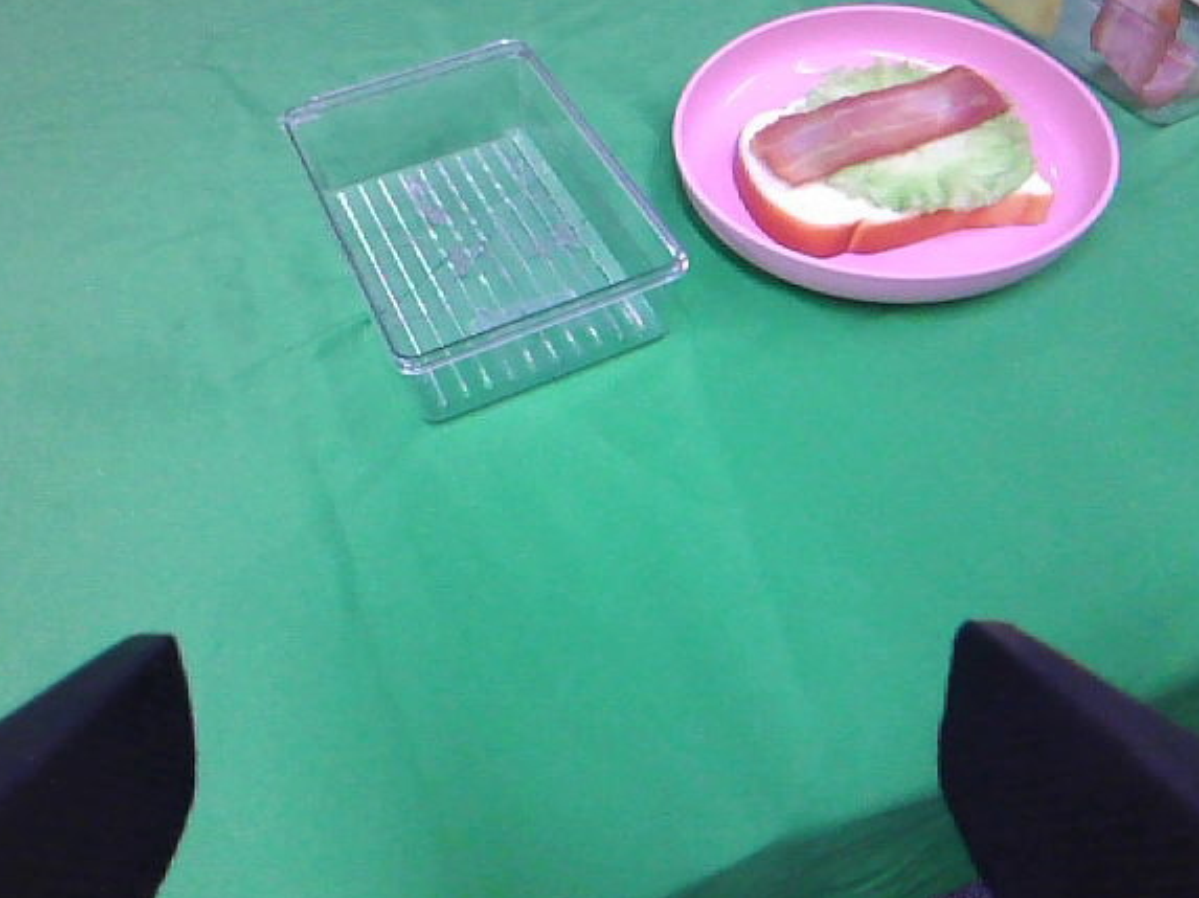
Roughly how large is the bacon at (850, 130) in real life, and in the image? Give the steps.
Actual size ≈ 12.8 cm
Edges: (759, 161), (990, 85)
Size in pixels = √((990 - 759)² + (161 - 85)²) = 243 px
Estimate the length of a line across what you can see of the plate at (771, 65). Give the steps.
Actual size ≈ 20.7 cm
Edges: (672, 137), (1118, 171)
Size in pixels = √((1118 - 672)² + (171 - 137)²) = 447 px
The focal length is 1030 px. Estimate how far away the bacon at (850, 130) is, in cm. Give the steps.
Depth = focal length · actual size / size in pixels = 1030 · 12.8 / 243 = 54.3 cm
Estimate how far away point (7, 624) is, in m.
0.406
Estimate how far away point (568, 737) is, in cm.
36.6
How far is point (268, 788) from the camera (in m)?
0.362
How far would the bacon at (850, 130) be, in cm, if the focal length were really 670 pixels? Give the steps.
Depth = focal length · actual size / size in pixels = 670 · 12.8 / 243 = 35.3 cm
